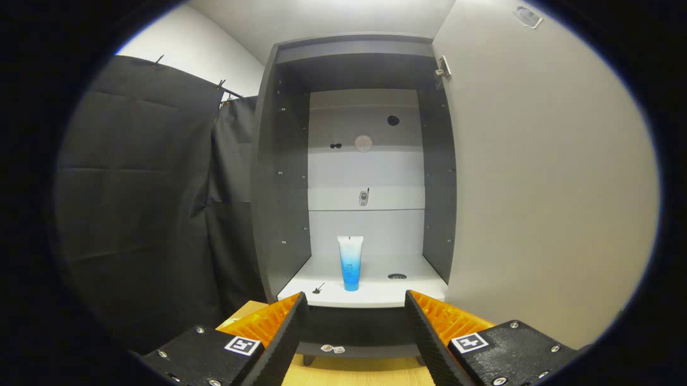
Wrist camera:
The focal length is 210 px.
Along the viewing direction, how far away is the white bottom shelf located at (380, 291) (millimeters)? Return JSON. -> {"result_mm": 363}
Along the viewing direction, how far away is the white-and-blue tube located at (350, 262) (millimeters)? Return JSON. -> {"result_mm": 379}
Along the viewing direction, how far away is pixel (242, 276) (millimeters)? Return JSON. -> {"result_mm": 875}
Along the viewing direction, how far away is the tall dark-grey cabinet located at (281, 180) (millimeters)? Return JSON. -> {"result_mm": 428}
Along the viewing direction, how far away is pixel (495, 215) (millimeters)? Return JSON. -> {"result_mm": 207}
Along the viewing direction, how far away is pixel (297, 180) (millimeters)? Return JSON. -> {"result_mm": 530}
